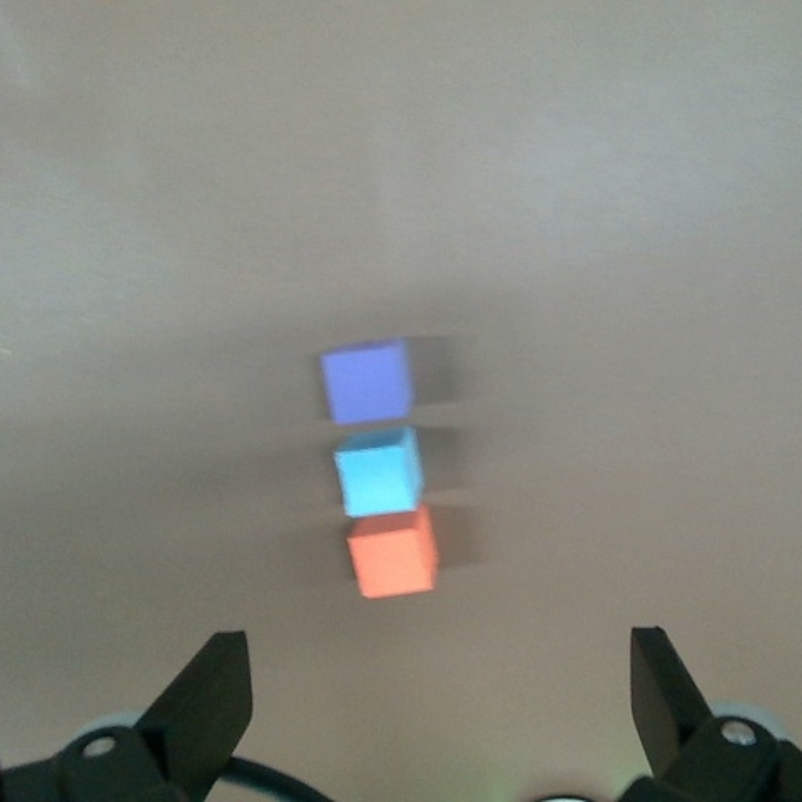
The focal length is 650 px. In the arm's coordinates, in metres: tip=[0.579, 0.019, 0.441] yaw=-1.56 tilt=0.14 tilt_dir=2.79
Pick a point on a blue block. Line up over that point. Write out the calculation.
Blue block: pixel (366, 375)
Where the gripper would land: (489, 352)
Offset right in the image ≈ -0.100 m
Offset up in the image ≈ -0.008 m
Image right, in the arm's axes = (cos(yaw), sin(yaw)) = (cos(-1.56), sin(-1.56)) = (0.011, -1.000)
Image up, in the arm's axes = (-sin(yaw), cos(yaw)) = (1.000, 0.011)
Move = offset right · image right + offset up · image up = -0.100 · (0.011, -1.000) + (-0.008) · (1.000, 0.011) = (-0.009, 0.100) m
Target = tip + move = (0.579, 0.019) + (-0.009, 0.100) = (0.570, 0.119) m
Length of the move = √((-0.009)² + 0.100²) = 0.100 m
Lined up before moving (within 0.02 m)? 0.100 ≥ 0.02, so no
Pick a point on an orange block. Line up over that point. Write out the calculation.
Orange block: pixel (391, 547)
Where the gripper would land: (489, 352)
Offset right in the image ≈ -0.088 m
Offset up in the image ≈ -0.165 m
Image right, in the arm's axes = (cos(yaw), sin(yaw)) = (cos(-1.56), sin(-1.56)) = (0.011, -1.000)
Image up, in the arm's axes = (-sin(yaw), cos(yaw)) = (1.000, 0.011)
Move = offset right · image right + offset up · image up = -0.088 · (0.011, -1.000) + (-0.165) · (1.000, 0.011) = (-0.166, 0.086) m
Target = tip + move = (0.579, 0.019) + (-0.166, 0.086) = (0.413, 0.105) m
Length of the move = √((-0.166)² + 0.086²) = 0.187 m
Lined up before moving (within 0.02 m)? 0.187 ≥ 0.02, so no
